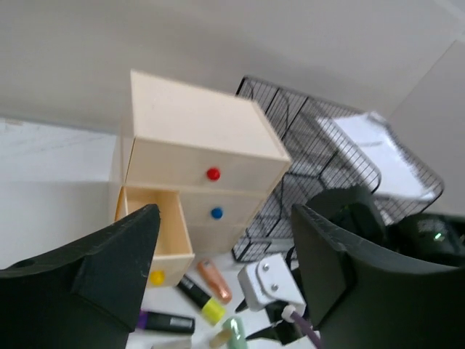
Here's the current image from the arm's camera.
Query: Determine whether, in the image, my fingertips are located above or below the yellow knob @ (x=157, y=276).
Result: above
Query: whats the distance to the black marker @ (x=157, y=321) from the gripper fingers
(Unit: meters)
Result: 0.330
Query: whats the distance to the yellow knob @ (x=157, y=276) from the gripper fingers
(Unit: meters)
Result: 0.229
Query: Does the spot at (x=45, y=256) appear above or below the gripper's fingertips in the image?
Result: below
